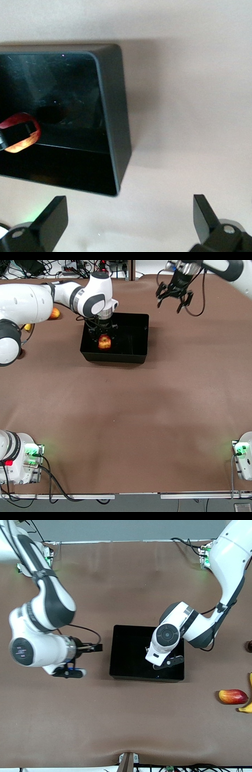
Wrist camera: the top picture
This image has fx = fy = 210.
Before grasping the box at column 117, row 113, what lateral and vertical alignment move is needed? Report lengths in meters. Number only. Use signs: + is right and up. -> (-0.030, 0.050)
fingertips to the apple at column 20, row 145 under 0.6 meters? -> Yes.
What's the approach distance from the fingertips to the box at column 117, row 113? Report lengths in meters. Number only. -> 0.172
